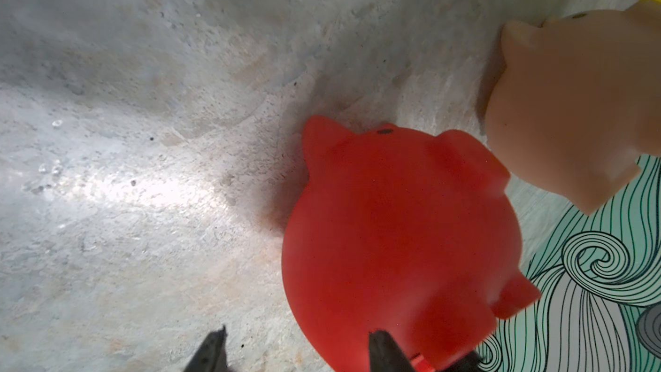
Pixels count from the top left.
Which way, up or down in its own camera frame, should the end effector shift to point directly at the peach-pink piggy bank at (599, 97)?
To line up on the peach-pink piggy bank at (599, 97), the camera view shows the gripper should go up.
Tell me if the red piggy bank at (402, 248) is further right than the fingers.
yes
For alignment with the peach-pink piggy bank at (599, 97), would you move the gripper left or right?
The side of the gripper that the peach-pink piggy bank at (599, 97) is on is the right.
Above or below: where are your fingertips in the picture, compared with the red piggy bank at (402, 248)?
The fingertips appear below the red piggy bank at (402, 248) in the picture.
